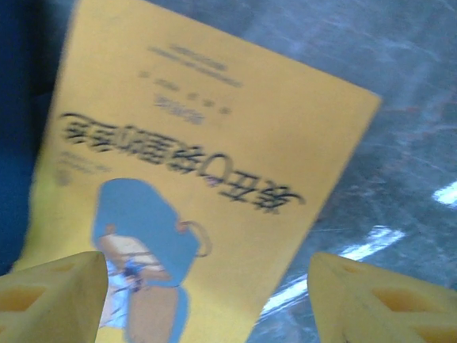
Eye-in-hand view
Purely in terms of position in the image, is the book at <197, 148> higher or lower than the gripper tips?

higher

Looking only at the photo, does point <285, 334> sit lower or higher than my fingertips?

lower

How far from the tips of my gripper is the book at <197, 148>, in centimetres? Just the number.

6.3

